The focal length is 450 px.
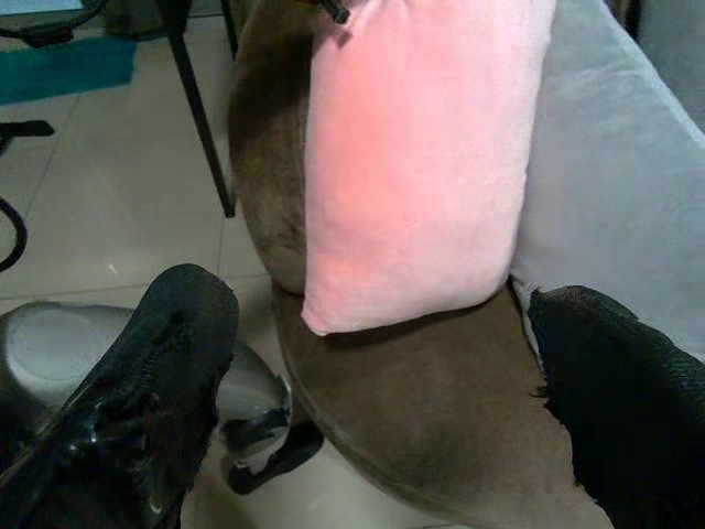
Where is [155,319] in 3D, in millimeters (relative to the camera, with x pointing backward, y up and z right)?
(-76, -10, -34)

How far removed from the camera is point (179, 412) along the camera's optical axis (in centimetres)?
7.2

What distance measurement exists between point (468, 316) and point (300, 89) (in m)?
0.319

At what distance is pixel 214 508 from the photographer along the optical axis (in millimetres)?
788

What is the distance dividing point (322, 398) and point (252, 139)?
11.88 inches

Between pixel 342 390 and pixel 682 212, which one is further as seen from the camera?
pixel 342 390

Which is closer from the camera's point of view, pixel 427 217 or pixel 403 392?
pixel 427 217

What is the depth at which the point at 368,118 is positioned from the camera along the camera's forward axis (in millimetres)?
373

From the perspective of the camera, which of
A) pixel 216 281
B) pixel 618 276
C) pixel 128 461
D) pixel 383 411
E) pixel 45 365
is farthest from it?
pixel 383 411

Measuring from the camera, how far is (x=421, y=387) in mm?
499

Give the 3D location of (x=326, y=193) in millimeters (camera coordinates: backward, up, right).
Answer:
(-407, 61, -24)

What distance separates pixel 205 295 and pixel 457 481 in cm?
44.9

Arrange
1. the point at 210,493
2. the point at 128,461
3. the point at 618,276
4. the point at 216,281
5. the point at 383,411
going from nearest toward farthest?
the point at 128,461 < the point at 216,281 < the point at 618,276 < the point at 383,411 < the point at 210,493

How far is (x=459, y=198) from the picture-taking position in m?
0.403

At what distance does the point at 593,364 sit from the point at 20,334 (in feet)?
1.275

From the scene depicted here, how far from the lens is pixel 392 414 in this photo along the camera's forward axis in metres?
0.493

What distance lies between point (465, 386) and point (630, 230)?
8.91 inches

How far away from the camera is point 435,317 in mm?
543

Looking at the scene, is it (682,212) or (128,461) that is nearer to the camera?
(128,461)

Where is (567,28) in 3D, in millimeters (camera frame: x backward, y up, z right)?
(-478, 248, 230)

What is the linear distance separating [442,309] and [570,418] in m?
0.407

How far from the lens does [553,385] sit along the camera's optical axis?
0.095 meters

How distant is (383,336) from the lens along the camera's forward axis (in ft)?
1.765
